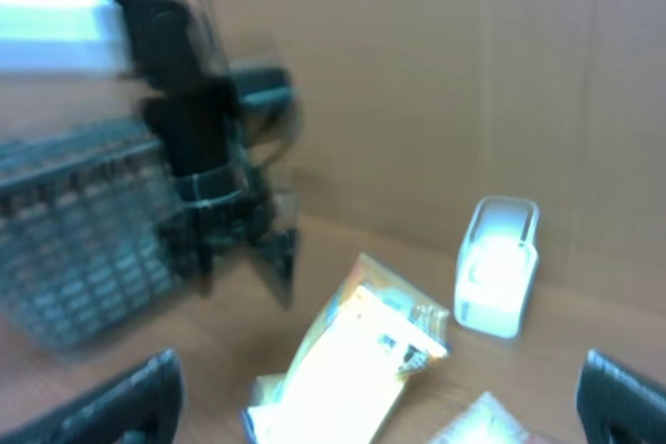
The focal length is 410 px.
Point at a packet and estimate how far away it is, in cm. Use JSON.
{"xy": [375, 338], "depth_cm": 44.8}
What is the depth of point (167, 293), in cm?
65.4
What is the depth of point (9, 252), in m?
0.471
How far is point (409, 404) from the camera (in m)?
0.463
